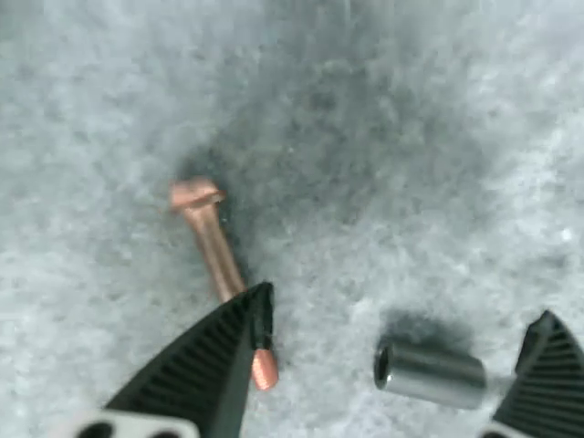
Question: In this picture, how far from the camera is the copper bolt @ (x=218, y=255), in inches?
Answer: 5.1 in

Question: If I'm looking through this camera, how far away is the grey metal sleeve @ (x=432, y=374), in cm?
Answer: 13.9 cm

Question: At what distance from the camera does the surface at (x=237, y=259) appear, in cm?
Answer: 13.5 cm

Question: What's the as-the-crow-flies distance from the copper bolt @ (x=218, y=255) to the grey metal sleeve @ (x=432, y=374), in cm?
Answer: 8.2 cm

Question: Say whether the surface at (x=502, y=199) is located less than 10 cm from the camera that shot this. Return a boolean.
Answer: False

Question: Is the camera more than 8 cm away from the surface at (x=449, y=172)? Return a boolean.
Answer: True

